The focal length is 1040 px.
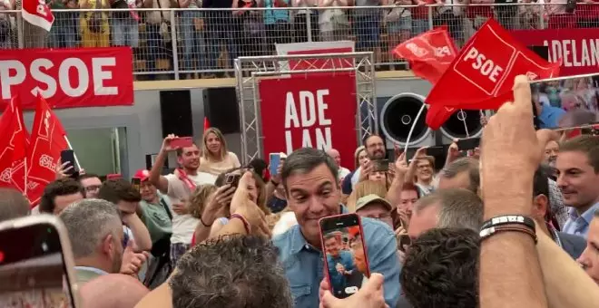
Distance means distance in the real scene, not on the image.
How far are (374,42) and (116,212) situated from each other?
10937 millimetres

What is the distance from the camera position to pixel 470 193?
3.23m

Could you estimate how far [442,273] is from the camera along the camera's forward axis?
216cm

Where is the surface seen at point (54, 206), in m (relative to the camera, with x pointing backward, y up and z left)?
(-5.90, -0.30, 1.39)

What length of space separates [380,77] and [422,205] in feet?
38.1

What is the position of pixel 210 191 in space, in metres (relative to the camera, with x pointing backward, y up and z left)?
(-6.71, -0.24, 0.58)

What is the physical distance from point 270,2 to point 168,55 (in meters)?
1.73

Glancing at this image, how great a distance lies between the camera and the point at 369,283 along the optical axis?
2.24 m

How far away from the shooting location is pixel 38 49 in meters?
10.9

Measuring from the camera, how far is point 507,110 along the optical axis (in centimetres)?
182

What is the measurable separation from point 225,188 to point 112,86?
274 inches

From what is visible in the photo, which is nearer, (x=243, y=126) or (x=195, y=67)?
(x=243, y=126)

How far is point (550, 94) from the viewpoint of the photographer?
14.4 ft

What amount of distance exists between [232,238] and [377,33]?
12.5 metres

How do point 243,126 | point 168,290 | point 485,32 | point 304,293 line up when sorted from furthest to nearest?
point 243,126, point 485,32, point 304,293, point 168,290

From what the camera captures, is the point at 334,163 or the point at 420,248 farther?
the point at 334,163

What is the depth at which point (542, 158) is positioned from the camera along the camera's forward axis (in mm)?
1854

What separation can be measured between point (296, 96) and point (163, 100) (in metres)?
3.15

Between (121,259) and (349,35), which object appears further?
(349,35)

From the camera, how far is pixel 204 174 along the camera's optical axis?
9336mm

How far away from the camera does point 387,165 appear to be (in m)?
7.91

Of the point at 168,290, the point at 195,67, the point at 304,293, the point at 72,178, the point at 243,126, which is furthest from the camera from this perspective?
the point at 195,67

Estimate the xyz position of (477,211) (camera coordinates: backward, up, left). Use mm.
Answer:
(-3074, -171, -530)
